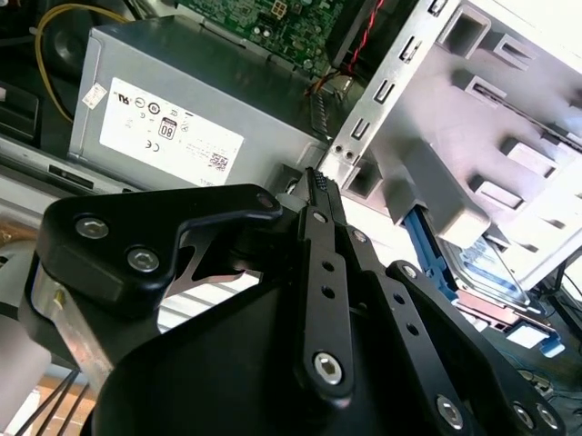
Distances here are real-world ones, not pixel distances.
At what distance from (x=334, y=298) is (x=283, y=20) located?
28.4cm

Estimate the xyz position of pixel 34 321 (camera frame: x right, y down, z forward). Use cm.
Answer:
(-6.0, 2.5, 8.3)

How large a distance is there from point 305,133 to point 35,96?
6.18 inches

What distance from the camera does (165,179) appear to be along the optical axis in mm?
225

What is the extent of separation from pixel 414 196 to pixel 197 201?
297 millimetres

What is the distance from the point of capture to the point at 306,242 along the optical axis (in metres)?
0.102

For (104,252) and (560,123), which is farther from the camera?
(560,123)

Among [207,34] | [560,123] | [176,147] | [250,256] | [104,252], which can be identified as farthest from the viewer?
[560,123]

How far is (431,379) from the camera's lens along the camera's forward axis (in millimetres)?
70

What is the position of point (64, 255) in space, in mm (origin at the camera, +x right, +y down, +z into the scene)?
(-44, 8, 69)

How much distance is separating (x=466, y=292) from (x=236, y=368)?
0.817ft

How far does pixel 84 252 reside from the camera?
69 millimetres

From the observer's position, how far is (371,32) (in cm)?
17.6

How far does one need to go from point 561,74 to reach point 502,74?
0.052 meters

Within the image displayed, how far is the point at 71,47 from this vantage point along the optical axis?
324 mm

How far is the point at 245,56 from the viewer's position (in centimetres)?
29.5

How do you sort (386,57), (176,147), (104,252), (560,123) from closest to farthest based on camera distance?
(104,252) < (386,57) < (176,147) < (560,123)

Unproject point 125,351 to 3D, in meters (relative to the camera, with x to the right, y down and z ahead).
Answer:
(-0.031, 0.025, 0.066)

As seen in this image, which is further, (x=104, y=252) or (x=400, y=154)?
(x=400, y=154)

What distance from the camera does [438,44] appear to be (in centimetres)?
31.2

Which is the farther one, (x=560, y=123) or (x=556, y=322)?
(x=556, y=322)

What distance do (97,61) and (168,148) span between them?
0.188ft

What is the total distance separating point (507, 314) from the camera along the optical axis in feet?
0.916
